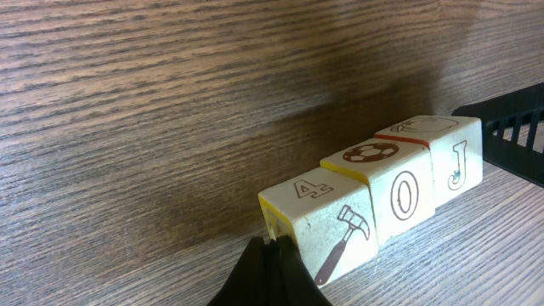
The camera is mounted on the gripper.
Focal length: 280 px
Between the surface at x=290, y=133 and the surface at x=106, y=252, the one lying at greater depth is the surface at x=290, y=133.
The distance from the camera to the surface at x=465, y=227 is 0.172 m.
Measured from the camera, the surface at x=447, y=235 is 0.166 m away.
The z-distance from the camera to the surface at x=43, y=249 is 0.083 m.
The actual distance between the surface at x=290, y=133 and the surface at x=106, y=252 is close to 0.077 m.
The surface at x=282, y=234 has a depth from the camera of 0.094 m.
